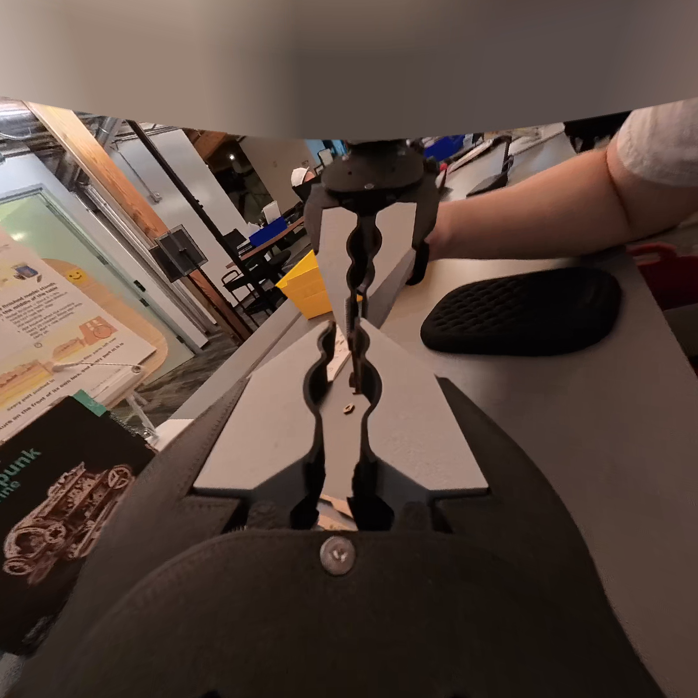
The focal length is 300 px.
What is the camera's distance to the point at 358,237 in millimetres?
197

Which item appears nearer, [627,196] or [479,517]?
[479,517]

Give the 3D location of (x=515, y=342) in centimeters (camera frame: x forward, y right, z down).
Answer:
(27.8, 15.5, -0.6)

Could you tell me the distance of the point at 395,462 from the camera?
0.228ft

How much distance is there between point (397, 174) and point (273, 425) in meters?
0.19

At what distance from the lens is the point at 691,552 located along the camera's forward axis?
138 millimetres

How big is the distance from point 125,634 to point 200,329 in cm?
525.9

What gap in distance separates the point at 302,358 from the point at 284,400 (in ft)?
0.07

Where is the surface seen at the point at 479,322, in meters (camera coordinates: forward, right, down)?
(0.320, 0.139, -0.029)

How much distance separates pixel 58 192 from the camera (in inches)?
128.03

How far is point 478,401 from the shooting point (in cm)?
26.4

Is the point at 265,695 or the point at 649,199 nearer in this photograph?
the point at 265,695

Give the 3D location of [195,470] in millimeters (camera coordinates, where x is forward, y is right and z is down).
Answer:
(68, -35, 28)

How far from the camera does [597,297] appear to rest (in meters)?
0.27

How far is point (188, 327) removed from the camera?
412.3 centimetres

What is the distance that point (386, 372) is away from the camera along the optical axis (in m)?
0.10

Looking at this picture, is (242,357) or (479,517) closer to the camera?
(479,517)

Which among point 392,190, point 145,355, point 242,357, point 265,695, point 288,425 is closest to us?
point 265,695

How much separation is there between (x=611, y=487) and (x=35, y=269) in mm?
690

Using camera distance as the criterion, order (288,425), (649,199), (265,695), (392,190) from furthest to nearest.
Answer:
(649,199) > (392,190) > (288,425) > (265,695)

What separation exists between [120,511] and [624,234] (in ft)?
1.42

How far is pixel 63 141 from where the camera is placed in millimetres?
2325

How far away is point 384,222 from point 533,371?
186 mm
